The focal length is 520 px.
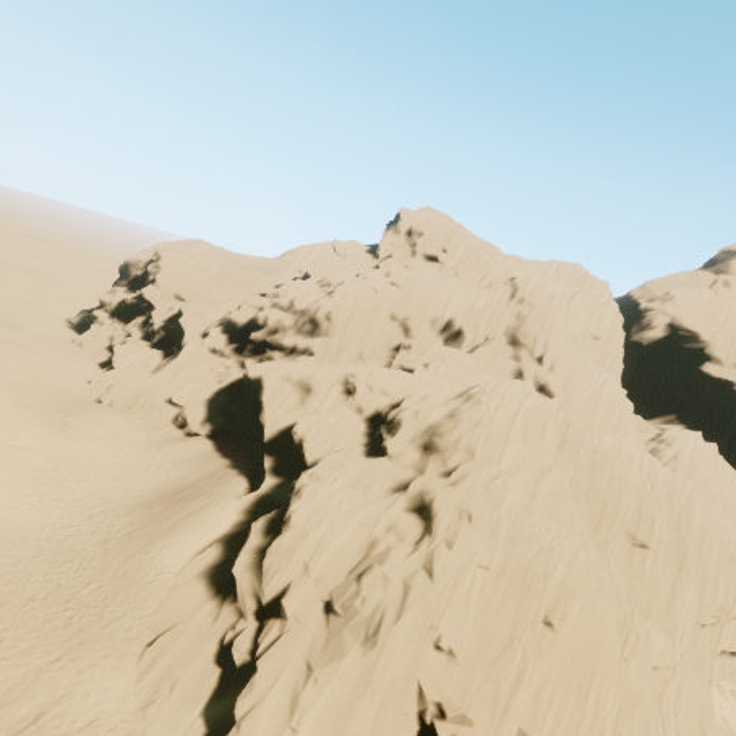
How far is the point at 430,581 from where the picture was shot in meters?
18.1

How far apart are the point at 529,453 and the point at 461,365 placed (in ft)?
41.8

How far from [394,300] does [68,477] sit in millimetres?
26826

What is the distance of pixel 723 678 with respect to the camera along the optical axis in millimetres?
32695

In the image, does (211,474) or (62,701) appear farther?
(211,474)

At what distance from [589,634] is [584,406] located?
88.0ft

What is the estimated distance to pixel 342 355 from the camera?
144ft

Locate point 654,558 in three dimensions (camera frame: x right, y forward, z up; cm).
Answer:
(1728, 2976, -1148)

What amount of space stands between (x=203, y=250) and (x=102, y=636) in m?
55.1

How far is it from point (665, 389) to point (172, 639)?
187 ft

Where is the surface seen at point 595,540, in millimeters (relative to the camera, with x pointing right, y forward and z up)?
(11982, 26108, -9062)

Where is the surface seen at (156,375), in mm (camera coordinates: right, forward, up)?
(-18514, 46948, -752)

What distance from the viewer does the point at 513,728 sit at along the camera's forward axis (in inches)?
628

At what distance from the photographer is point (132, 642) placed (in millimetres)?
19937

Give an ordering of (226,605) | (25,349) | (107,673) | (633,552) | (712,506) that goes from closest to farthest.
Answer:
(107,673), (226,605), (633,552), (712,506), (25,349)

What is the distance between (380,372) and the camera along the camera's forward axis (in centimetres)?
3497

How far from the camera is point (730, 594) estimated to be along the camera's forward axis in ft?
111

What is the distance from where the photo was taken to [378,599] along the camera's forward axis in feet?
59.5

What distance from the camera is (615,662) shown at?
17.7 metres

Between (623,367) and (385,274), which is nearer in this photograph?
(385,274)

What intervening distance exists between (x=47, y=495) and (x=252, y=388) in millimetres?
15101

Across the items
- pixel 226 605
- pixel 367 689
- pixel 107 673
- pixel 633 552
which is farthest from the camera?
pixel 633 552

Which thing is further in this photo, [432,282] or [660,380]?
[660,380]
